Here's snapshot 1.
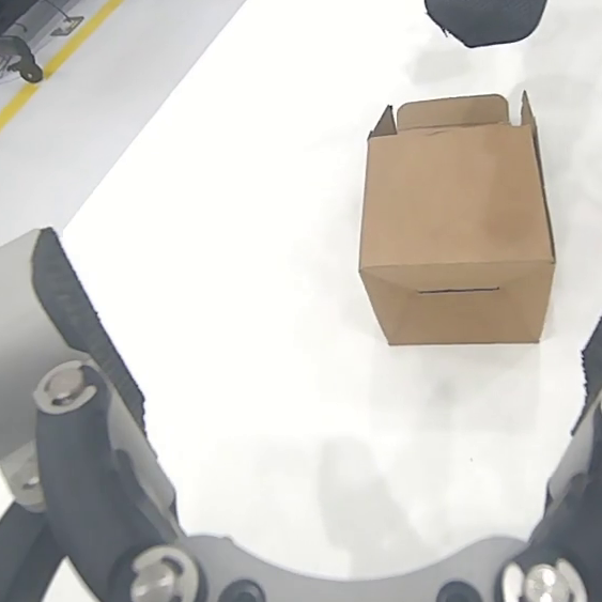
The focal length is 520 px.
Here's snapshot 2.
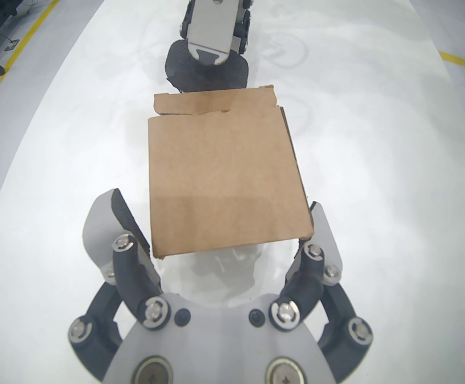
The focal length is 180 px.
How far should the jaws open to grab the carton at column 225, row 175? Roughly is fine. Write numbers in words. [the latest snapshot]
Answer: eight centimetres
